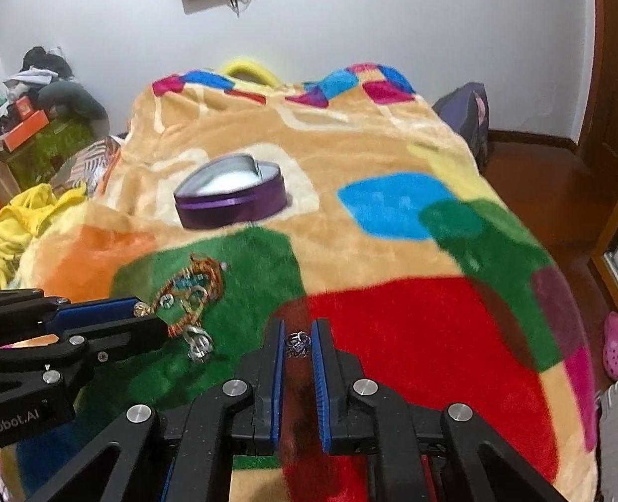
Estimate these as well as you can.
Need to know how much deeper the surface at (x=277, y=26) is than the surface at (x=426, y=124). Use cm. 60.1
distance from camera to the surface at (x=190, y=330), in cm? 16.3
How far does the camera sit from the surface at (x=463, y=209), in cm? 24.4
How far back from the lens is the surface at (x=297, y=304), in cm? 18.5
